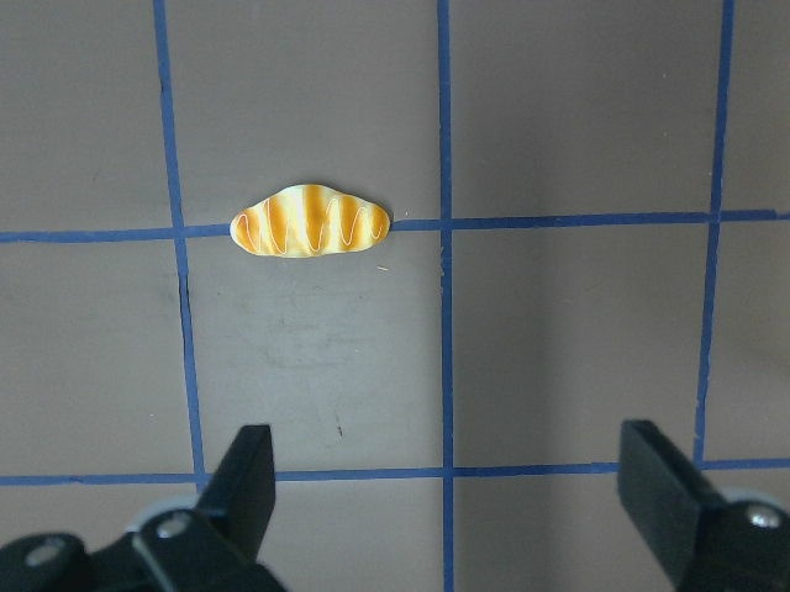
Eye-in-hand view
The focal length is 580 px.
Tell me the sideways offset of the toy bread roll at (310, 222) relative to the end effector. Measure in centimeters. Answer: 9.9 cm left.
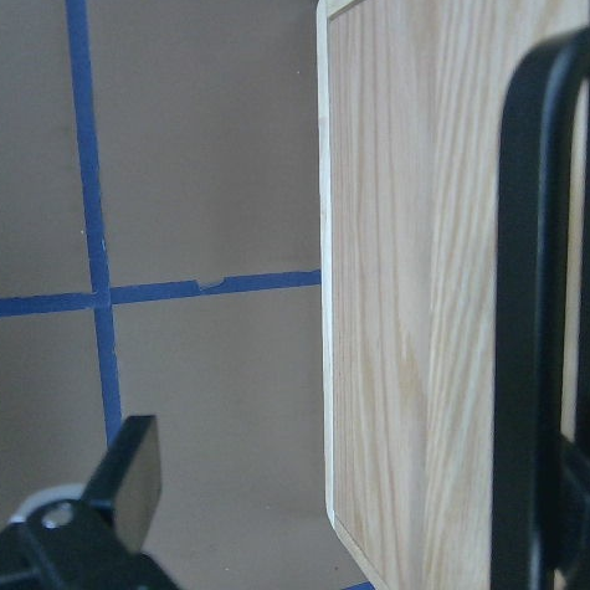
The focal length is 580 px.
Tell me the sideways offset of the handle at (527, 318) relative to the end effector. Measure in centimeters. Answer: 3.7 cm right.
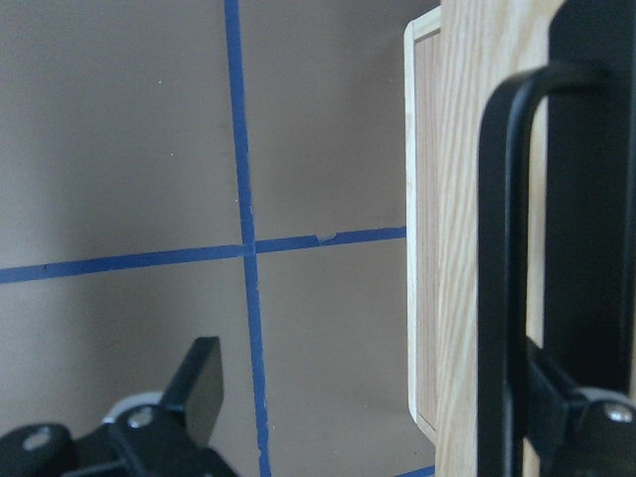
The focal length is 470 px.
Tell me the sideways offset of the handle at (497, 248) relative to the end effector. Measure in centimeters. Answer: 3.5 cm right.
